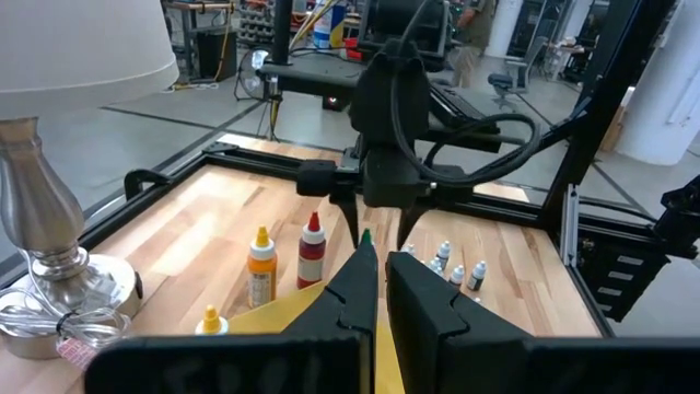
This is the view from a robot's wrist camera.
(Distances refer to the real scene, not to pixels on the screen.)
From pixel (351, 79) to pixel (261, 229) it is 73 cm.
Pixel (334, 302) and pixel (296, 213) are 59 cm apart.
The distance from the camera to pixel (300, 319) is 6 cm.
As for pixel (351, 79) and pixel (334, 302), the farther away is pixel (351, 79).
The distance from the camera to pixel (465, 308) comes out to 7 cm.
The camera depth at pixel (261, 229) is 40 cm.
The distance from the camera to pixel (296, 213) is 65 cm.
